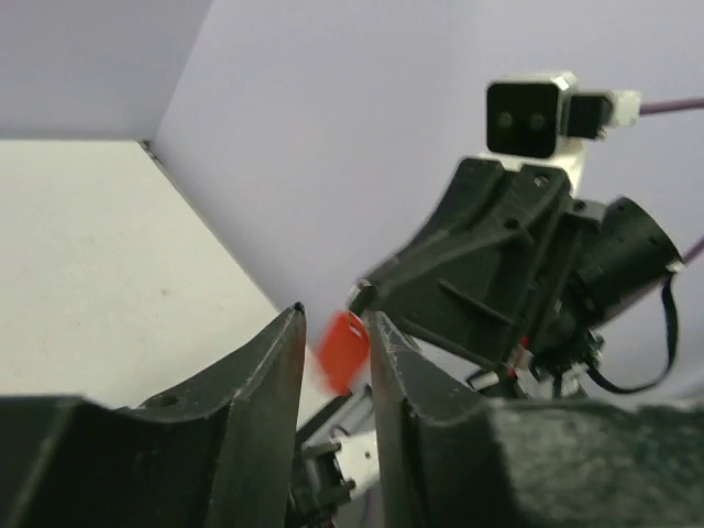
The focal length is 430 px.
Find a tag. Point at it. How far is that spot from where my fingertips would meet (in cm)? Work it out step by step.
Where the fingertips would meet: at (335, 318), depth ≈ 14.9 cm
Tag: at (343, 347), depth ≈ 15.5 cm
Forward = object depth - fingertip depth = 15.5 - 14.9 = 0.6 cm
Right of the fingertips ≈ 0.3 cm
Down from the fingertips ≈ 1.1 cm
Straight-line distance = √(forward² + right² + down²) = √(0.6² + 0.3² + 1.1²) = 1.3 cm
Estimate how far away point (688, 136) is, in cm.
51.5
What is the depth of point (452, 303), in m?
0.19
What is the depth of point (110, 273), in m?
0.69
